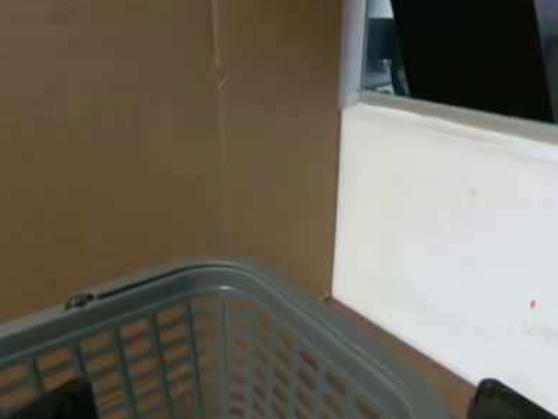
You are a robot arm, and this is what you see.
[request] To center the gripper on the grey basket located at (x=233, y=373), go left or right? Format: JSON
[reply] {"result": "left"}
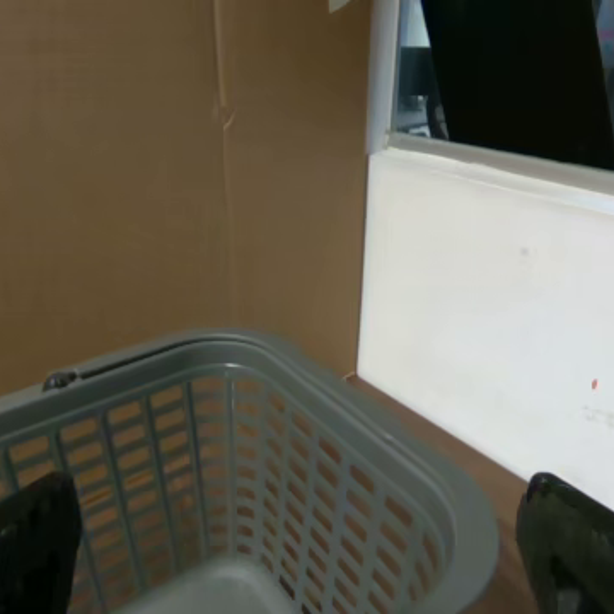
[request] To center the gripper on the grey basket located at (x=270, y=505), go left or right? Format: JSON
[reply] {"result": "left"}
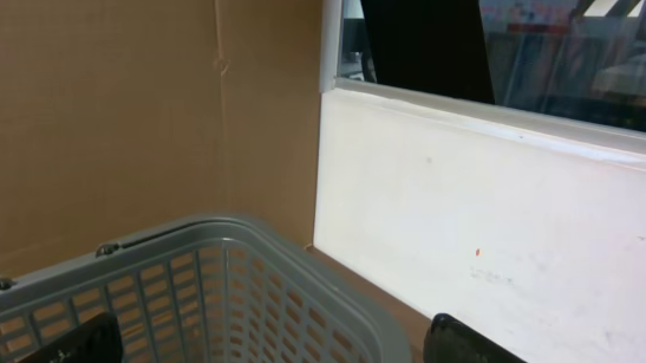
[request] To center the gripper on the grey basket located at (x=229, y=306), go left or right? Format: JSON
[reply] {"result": "left"}
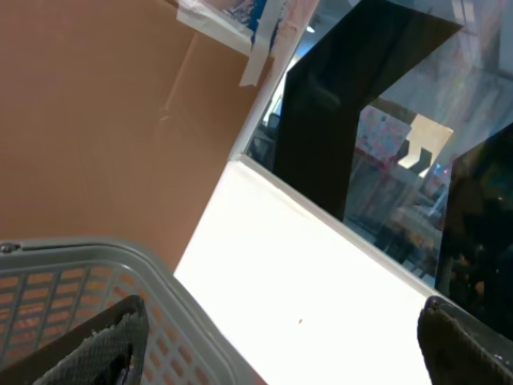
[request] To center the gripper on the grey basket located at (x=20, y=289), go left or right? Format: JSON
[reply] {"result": "left"}
